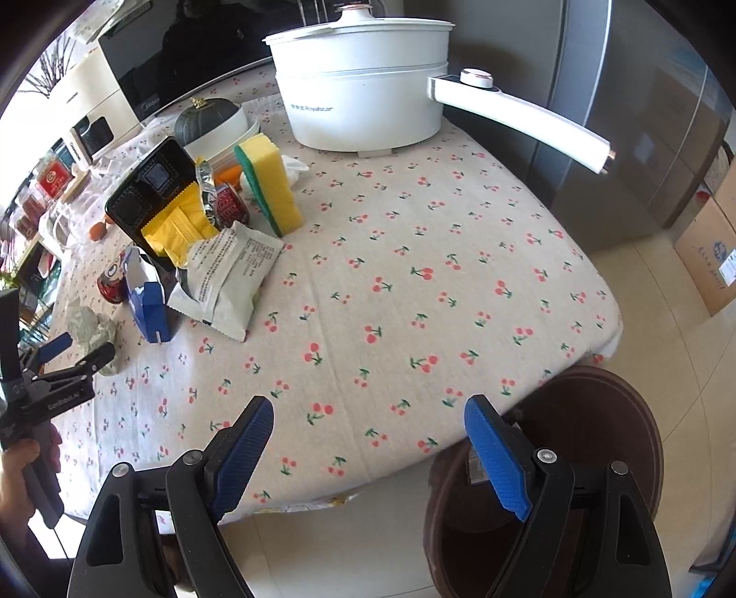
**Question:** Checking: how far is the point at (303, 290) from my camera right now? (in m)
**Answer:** Maybe 0.222 m.

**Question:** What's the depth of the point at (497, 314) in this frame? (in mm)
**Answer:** The camera is 198 mm from the point at (497, 314).

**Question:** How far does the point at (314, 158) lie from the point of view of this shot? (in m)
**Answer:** Somewhere near 0.315 m.

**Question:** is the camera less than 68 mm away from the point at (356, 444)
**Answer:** No.

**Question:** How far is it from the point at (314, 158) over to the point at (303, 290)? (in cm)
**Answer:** About 20.7 cm.

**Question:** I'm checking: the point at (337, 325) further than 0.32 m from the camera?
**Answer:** No.

